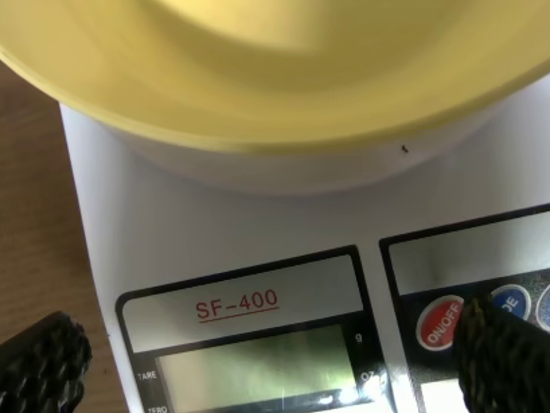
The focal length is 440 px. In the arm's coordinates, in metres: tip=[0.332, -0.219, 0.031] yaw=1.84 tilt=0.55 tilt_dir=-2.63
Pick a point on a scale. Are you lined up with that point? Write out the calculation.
Scale: pixel (238, 238)
Spot straight below the gripper: (274, 315)
Offset right in the picture ≈ -0.009 m
Offset up in the picture ≈ 0.019 m
Picture right, in the arm's axes = (cos(yaw), sin(yaw)) = (cos(1.84), sin(1.84)) = (-0.266, 0.964)
Picture up, in the arm's axes = (-sin(yaw), cos(yaw)) = (-0.964, -0.266)
Move = offset right * picture right + offset up * picture up = -0.009 * (-0.266, 0.964) + 0.019 * (-0.964, -0.266) = (-0.016, -0.014) m
New position = tip + move = (0.332, -0.219) + (-0.016, -0.014) = (0.316, -0.233) m
Distance to move = sqrt((-0.016)^2 + (-0.014)^2) = 0.021 m
Lined up (within 0.02 m)? 0.021 >= 0.02, so no
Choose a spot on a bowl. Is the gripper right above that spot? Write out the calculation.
Bowl: pixel (291, 43)
Spot straight below the gripper: (274, 315)
Offset right in the picture ≈ 0.005 m
Offset up in the picture ≈ 0.065 m
Picture right, in the arm's axes = (cos(yaw), sin(yaw)) = (cos(1.84), sin(1.84)) = (-0.266, 0.964)
Picture up, in the arm's axes = (-sin(yaw), cos(yaw)) = (-0.964, -0.266)
Move = offset right * picture right + offset up * picture up = 0.005 * (-0.266, 0.964) + 0.065 * (-0.964, -0.266) = (-0.064, -0.012) m
New position = tip + move = (0.332, -0.219) + (-0.064, -0.012) = (0.268, -0.231) m
Distance to move = sqrt((-0.064)^2 + (-0.012)^2) = 0.065 m
Lined up (within 0.02 m)? 0.065 >= 0.02, so no
